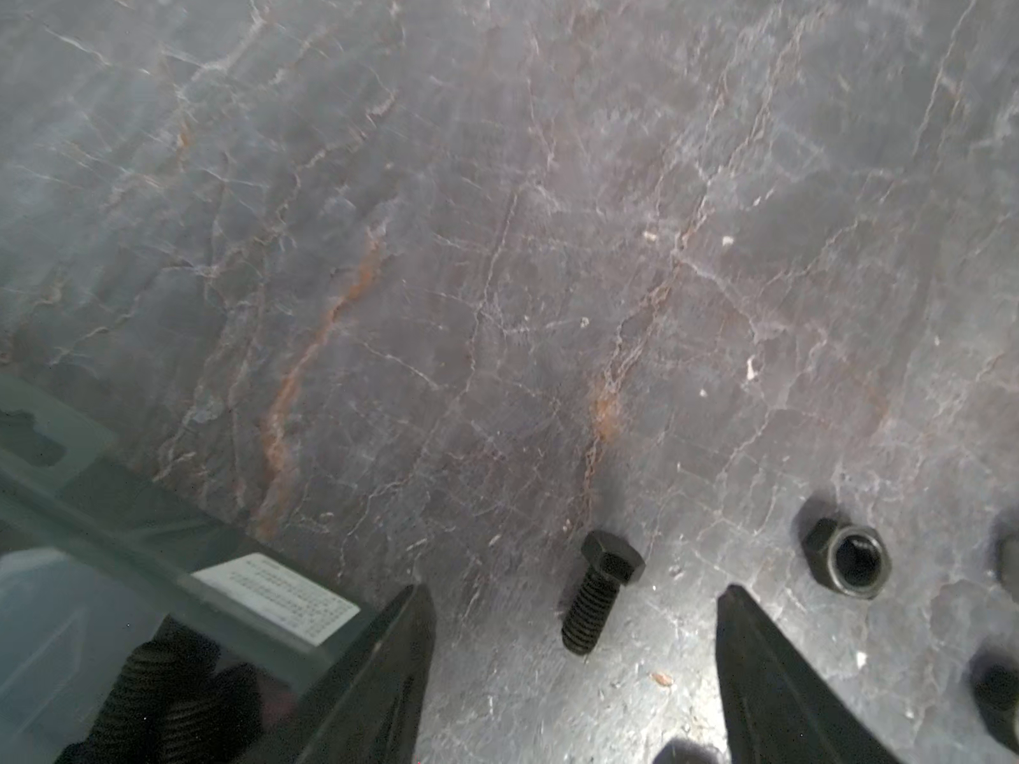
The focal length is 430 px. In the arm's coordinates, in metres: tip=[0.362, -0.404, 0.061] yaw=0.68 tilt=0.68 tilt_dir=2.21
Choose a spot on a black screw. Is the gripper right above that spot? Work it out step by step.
Black screw: at (597, 596)
Where the gripper would land: (562, 567)
Error right in the picture ≈ 0.011 m
Error up in the picture ≈ -0.005 m
Picture right, in the arm's axes = (cos(yaw), sin(yaw)) = (cos(0.68), sin(0.68)) = (0.778, 0.629)
Picture up, in the arm's axes = (-sin(yaw), cos(yaw)) = (-0.629, 0.778)
Move = error right × picture right + error up × picture up = 0.011 × (0.778, 0.629) + (-0.005) × (-0.629, 0.778) = (0.012, 0.003) m
New position = tip + move = (0.362, -0.404) + (0.012, 0.003) = (0.374, -0.401) m
Length of the move = √(0.012² + 0.003²) = 0.012 m
Lined up (within 0.02 m)? 0.012 < 0.02, so yes
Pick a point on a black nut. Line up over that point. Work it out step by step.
Black nut: at (848, 559)
Where the gripper would land: (562, 567)
Error right in the picture ≈ 0.092 m
Error up in the picture ≈ 0.003 m
Picture right, in the arm's axes = (cos(yaw), sin(yaw)) = (cos(0.68), sin(0.68)) = (0.778, 0.629)
Picture up, in the arm's axes = (-sin(yaw), cos(yaw)) = (-0.629, 0.778)
Move = error right × picture right + error up × picture up = 0.092 × (0.778, 0.629) + 0.003 × (-0.629, 0.778) = (0.070, 0.060) m
New position = tip + move = (0.362, -0.404) + (0.070, 0.060) = (0.432, -0.344) m
Length of the move = √(0.070² + 0.060²) = 0.092 m
Lined up before the move (within 0.02 m)? 0.092 ≥ 0.02, so no
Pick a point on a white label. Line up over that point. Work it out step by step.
White label: at (275, 596)
Where the gripper would land: (562, 567)
Error right in the picture ≈ -0.073 m
Error up in the picture ≈ 0.001 m
Picture right, in the arm's axes = (cos(yaw), sin(yaw)) = (cos(0.68), sin(0.68)) = (0.778, 0.629)
Picture up, in the arm's axes = (-sin(yaw), cos(yaw)) = (-0.629, 0.778)
Move = error right × picture right + error up × picture up = -0.073 × (0.778, 0.629) + 0.001 × (-0.629, 0.778) = (-0.057, -0.045) m
New position = tip + move = (0.362, -0.404) + (-0.057, -0.045) = (0.305, -0.449) m
Length of the move = √((-0.057)² + (-0.045)²) = 0.073 m
Lined up before the move (within 0.02 m)? 0.073 ≥ 0.02, so no
